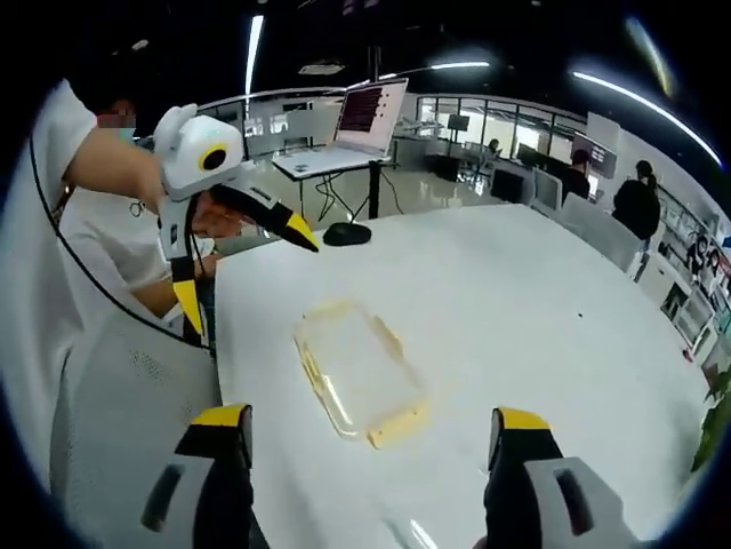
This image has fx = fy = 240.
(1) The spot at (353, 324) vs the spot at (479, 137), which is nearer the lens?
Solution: the spot at (353, 324)
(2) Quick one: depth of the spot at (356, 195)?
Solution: 3.101 metres
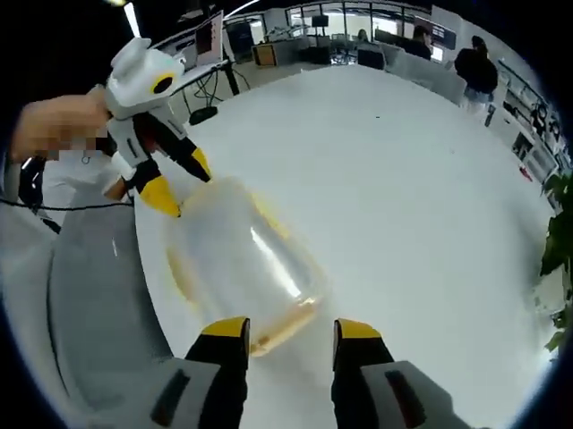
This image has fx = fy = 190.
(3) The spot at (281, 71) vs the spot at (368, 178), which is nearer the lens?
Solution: the spot at (368, 178)
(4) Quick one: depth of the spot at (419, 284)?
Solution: 0.183 metres
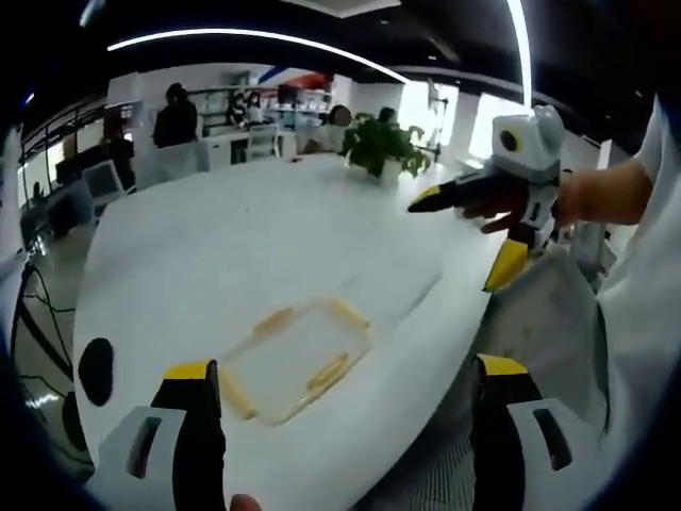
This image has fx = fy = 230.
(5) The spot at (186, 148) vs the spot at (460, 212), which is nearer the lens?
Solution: the spot at (460, 212)
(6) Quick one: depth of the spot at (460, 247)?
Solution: 0.530 metres
